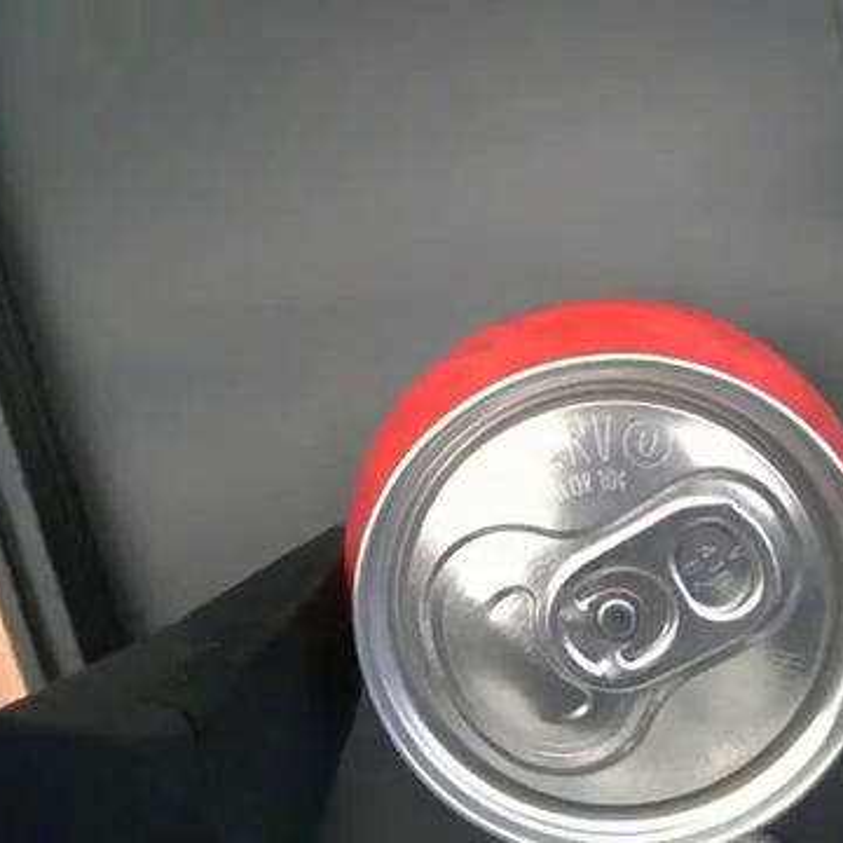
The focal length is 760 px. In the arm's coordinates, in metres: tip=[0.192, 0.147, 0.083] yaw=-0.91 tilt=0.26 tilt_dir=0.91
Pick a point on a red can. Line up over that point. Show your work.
Red can: at (617, 621)
Where the gripper would land: (600, 561)
Gap right in the image ≈ 0.001 m
Gap up in the image ≈ 0.003 m
Image right, in the arm's axes = (cos(yaw), sin(yaw)) = (cos(-0.91), sin(-0.91)) = (0.614, -0.790)
Image up, in the arm's axes = (-sin(yaw), cos(yaw)) = (0.790, 0.614)
Move = gap right * image right + gap up * image up = 0.001 * (0.614, -0.790) + 0.003 * (0.790, 0.614) = (0.003, 0.001) m
New position = tip + move = (0.192, 0.147) + (0.003, 0.001) = (0.195, 0.148) m
Length of the move = sqrt(0.003^2 + 0.001^2) = 0.003 m
Lined up already (within 0.02 m)? 0.003 < 0.02, so yes
